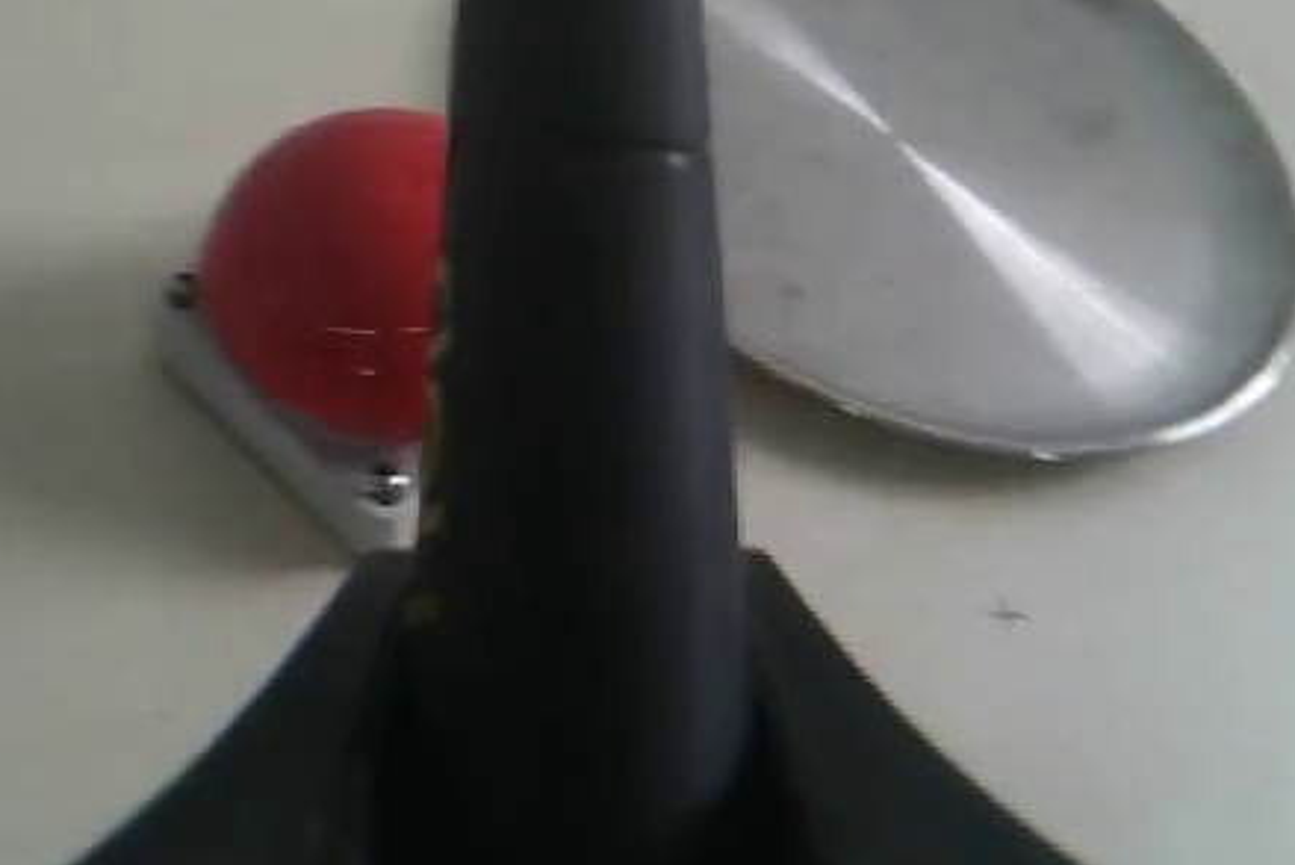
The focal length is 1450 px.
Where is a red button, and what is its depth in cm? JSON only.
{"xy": [317, 261], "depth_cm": 32.3}
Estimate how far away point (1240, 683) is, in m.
0.380
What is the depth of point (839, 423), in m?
0.409
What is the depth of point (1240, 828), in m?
0.354
